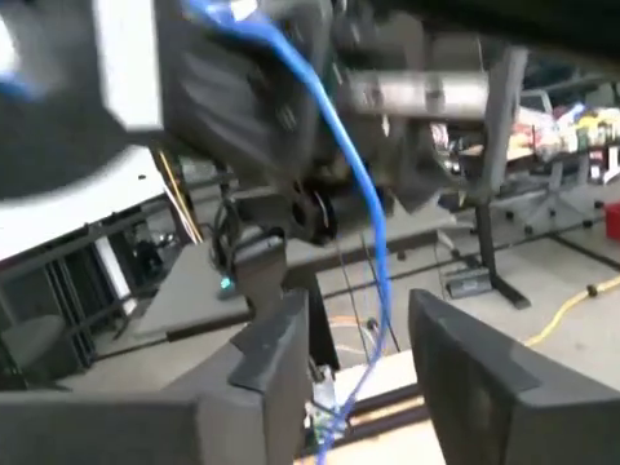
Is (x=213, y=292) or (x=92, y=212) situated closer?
(x=213, y=292)

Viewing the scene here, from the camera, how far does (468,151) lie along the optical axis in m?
0.12

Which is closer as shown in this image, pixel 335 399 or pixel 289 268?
pixel 335 399

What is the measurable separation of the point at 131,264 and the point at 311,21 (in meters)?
3.36

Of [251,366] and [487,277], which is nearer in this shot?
[251,366]

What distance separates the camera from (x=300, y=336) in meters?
0.09

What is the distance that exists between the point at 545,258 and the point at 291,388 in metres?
2.95

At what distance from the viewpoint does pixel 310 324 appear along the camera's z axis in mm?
1006

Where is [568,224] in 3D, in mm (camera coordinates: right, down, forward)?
(1883, -61, 2960)

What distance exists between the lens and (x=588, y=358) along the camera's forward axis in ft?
5.74

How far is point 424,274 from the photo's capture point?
9.245 ft

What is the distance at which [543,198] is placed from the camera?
3189mm

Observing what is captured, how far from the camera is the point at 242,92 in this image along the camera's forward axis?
0.432 feet

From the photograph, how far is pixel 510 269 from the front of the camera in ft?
8.59

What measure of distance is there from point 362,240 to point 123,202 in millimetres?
2365

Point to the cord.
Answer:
(381,253)

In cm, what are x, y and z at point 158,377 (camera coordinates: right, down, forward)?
(-87.0, 83.5, 240.8)
